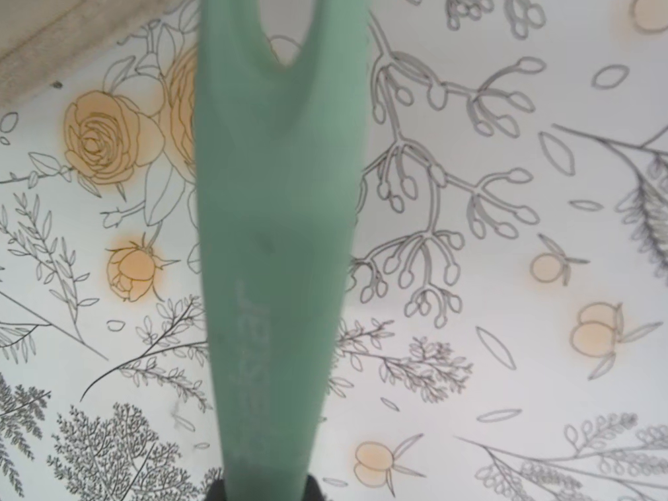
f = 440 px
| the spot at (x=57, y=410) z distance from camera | 154 millimetres |
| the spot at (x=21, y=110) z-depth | 126 millimetres |
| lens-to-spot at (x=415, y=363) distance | 131 millimetres |
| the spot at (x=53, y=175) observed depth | 130 millimetres |
